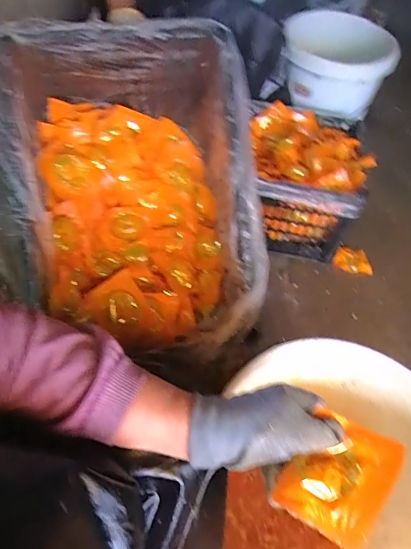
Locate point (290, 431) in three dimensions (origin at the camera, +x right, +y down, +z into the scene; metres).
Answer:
(0.070, 0.130, 0.307)

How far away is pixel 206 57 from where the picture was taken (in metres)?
0.555

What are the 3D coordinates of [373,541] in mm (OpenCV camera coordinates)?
(250, 396, 553)

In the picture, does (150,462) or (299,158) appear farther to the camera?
(299,158)

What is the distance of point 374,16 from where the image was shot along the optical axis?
4.361 feet

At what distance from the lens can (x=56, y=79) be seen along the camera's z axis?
57.6 centimetres

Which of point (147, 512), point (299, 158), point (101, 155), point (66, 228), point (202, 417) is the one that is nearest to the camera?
point (202, 417)

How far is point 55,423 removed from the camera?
0.292m

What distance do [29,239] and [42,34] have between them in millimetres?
265

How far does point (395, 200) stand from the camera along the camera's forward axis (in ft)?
3.710

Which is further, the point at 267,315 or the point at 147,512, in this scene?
the point at 267,315

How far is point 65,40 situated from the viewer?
1.619ft

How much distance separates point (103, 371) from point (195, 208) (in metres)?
0.450

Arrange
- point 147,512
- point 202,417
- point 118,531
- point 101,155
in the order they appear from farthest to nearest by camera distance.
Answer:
1. point 101,155
2. point 147,512
3. point 202,417
4. point 118,531

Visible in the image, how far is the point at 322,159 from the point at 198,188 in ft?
1.259

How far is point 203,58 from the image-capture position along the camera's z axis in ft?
1.823

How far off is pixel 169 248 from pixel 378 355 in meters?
0.382

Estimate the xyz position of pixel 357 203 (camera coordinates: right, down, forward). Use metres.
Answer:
(0.331, -0.154, 0.810)

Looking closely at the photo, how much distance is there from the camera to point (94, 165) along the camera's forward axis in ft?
2.007

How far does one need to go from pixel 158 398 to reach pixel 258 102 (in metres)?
0.925

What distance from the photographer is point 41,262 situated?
502 millimetres

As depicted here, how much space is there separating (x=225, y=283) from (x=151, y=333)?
0.522 ft

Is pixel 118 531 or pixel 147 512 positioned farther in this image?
pixel 147 512
